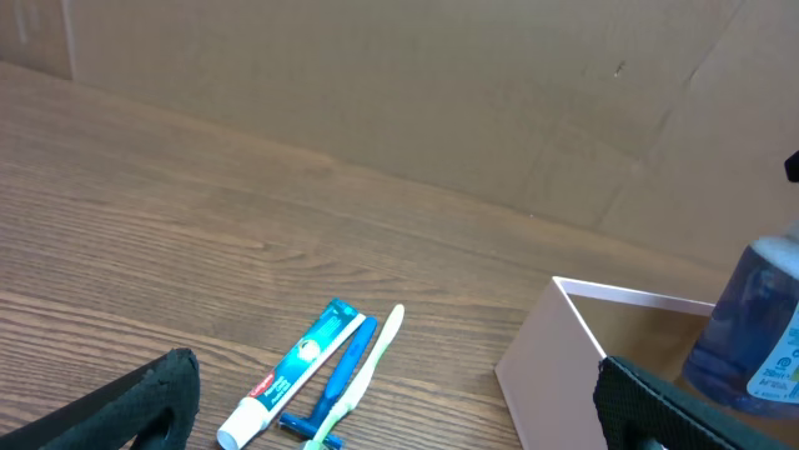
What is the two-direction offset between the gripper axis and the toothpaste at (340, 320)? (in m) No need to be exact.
The gripper should go 0.05 m left and 0.13 m down.
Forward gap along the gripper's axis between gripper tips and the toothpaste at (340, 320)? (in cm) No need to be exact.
Close to 18 cm.
